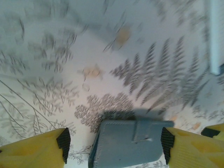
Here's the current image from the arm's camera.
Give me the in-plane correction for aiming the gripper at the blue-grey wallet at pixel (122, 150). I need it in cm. Needs 0.9 cm to the right and 7.3 cm down to point at the blue-grey wallet at pixel (122, 150).
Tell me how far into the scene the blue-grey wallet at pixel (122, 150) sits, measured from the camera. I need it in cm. 16.4 cm or so.
